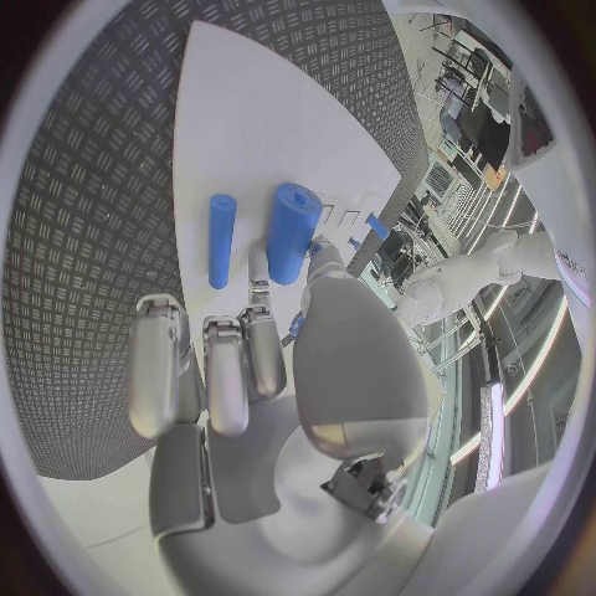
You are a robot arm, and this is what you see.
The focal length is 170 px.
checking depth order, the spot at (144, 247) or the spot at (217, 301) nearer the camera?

The spot at (144, 247).

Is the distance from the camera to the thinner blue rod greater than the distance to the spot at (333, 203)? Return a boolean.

False

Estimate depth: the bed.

Bed not visible.

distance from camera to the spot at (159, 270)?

About 83 millimetres.

